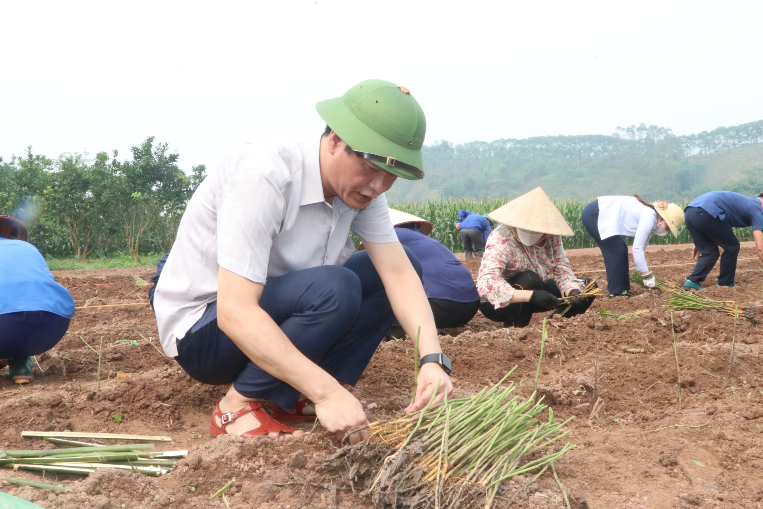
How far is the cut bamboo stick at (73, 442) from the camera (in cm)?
177.2
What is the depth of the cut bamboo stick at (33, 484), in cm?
141.9
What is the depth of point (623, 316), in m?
4.023
